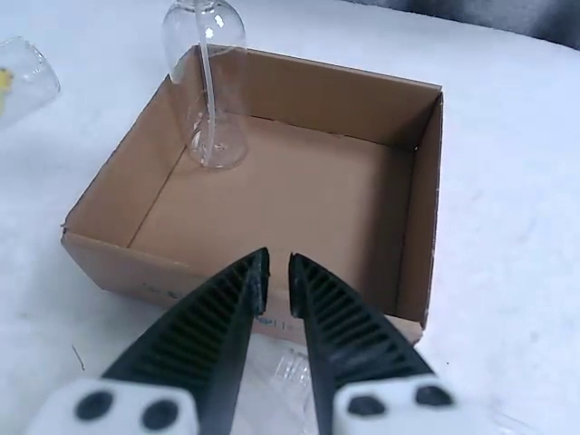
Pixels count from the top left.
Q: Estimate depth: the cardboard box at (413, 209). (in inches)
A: The camera is 9.7 in from the cardboard box at (413, 209).
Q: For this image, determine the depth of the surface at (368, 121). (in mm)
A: 275 mm or so.
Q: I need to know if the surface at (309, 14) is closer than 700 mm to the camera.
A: Yep.
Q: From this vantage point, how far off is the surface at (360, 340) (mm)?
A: That's 94 mm.
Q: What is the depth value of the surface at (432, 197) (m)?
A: Roughly 0.211 m from the viewpoint.
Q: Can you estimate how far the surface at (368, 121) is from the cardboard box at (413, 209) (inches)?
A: I get 2.8 in.
